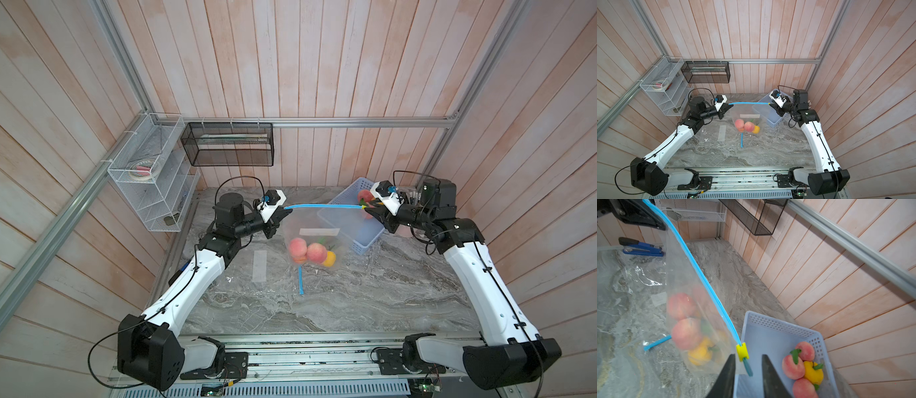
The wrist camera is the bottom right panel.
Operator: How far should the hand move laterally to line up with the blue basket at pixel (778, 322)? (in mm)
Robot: right 113
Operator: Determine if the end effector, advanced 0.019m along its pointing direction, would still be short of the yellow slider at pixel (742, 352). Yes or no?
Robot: no
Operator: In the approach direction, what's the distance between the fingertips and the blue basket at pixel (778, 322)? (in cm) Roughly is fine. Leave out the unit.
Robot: 30
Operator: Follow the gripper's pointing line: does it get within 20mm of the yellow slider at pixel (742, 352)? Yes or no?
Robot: yes
